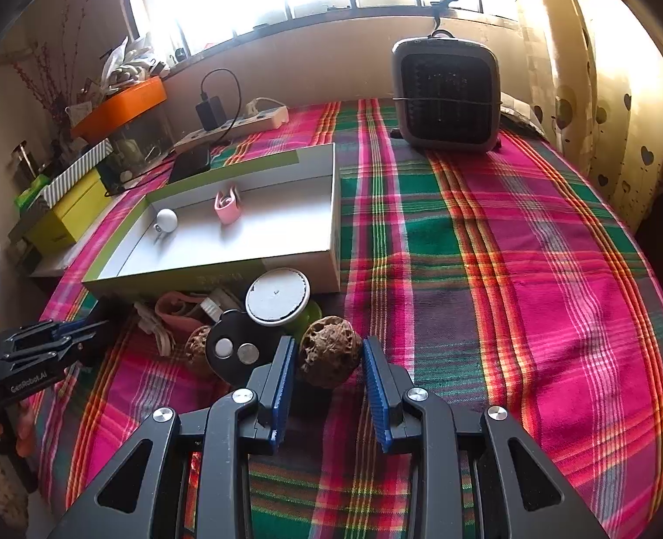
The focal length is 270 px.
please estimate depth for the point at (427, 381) 11.6 centimetres
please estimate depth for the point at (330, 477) 9.3 centimetres
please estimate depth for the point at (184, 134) 58.6 centimetres
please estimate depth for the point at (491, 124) 21.3 centimetres
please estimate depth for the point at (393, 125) 34.9 centimetres
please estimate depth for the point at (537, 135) 28.8 centimetres
